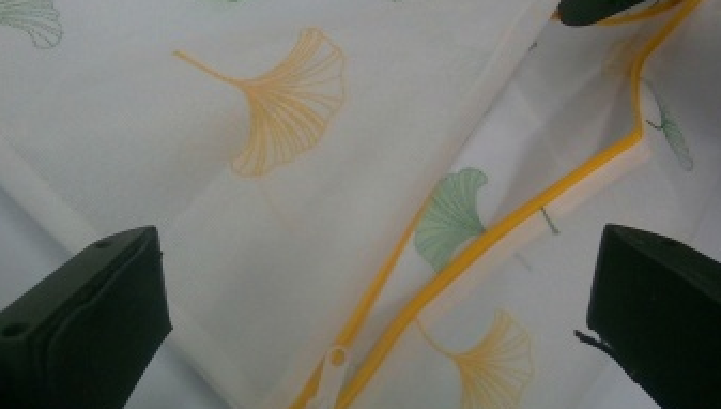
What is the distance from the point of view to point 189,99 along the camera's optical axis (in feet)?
0.596

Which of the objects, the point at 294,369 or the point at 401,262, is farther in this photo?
the point at 401,262

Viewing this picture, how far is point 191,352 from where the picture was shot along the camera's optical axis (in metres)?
0.159

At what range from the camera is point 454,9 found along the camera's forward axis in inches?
9.61

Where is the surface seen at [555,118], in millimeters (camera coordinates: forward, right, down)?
(246, 100, -44)

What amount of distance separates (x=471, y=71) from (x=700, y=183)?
15.0cm

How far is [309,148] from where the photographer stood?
0.194 metres

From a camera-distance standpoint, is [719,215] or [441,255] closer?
[441,255]

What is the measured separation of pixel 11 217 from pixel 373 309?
0.440ft

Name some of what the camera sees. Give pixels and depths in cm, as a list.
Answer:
- yellow zipper [476,247]: 21.0 cm

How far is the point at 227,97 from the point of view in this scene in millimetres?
188

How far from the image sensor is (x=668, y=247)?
0.084 metres

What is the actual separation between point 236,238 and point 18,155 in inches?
3.19

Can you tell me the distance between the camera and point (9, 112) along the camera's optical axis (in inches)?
6.21

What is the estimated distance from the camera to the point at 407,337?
18.7 centimetres

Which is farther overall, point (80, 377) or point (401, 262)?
point (401, 262)

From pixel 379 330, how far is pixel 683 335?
4.77 inches

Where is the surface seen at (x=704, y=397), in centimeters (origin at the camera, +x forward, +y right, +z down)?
(7.1, 5.1, 2.9)
